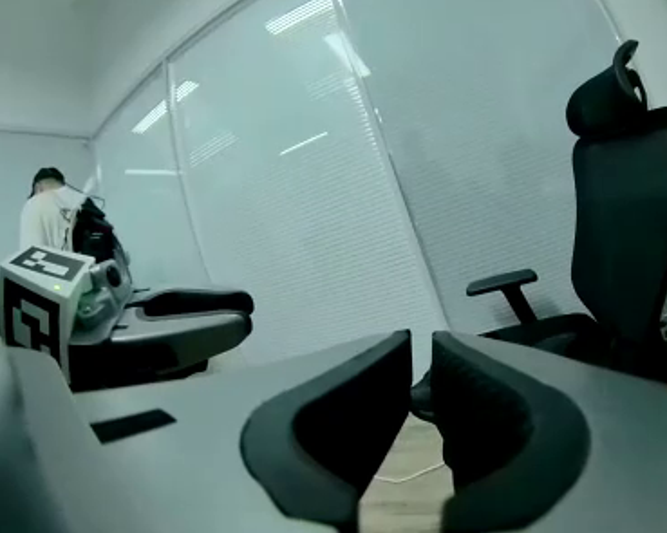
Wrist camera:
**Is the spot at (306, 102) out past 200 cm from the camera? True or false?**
false

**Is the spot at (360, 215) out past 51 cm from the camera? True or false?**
true

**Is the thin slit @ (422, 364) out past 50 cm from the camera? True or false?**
true

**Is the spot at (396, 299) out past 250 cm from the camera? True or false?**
false

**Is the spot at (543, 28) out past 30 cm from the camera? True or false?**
true

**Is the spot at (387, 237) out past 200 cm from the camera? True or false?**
false

